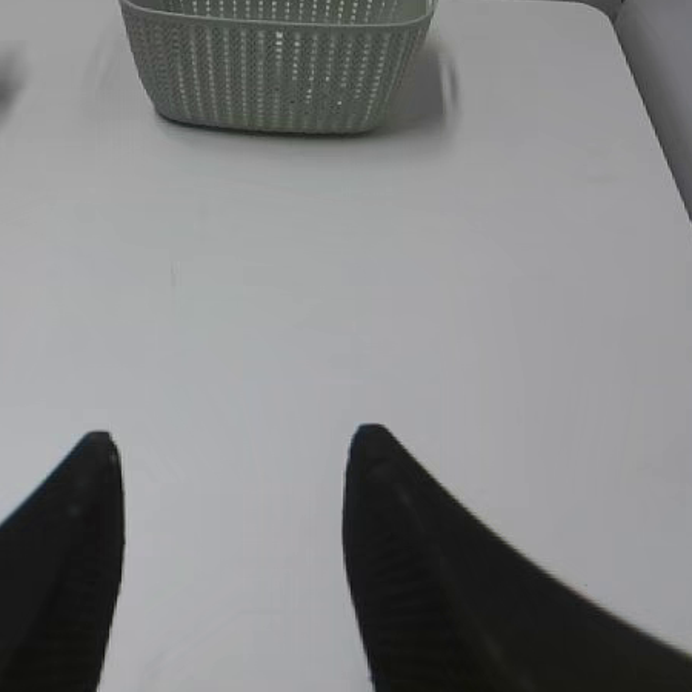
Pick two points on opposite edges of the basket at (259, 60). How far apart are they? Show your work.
Physical span ≈ 18.1 cm
Opposite edges: (136, 62), (409, 62)
Span in the image = 409 − 136 = 273 px
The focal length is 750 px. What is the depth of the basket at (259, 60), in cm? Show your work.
Distance from the camera = focal length × physical span / span in the image = 750 × 18.1 / 273 = 49.7 cm
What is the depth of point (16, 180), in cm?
50.3
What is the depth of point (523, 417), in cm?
39.4
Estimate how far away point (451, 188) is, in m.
0.504
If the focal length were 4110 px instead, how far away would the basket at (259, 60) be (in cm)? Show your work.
Distance from the camera = focal length × physical span / span in the image = 4110 × 18.1 / 273 = 272.5 cm
